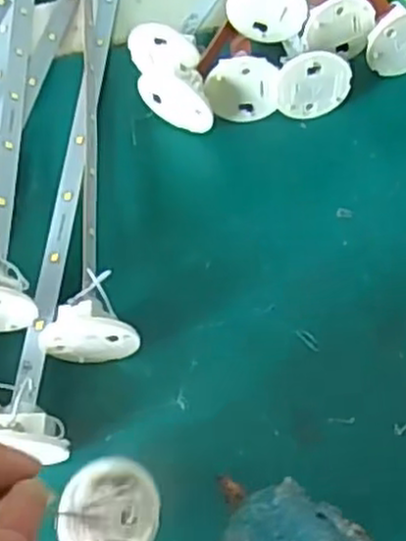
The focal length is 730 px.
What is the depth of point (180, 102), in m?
0.351
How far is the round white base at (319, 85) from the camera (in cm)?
35.9
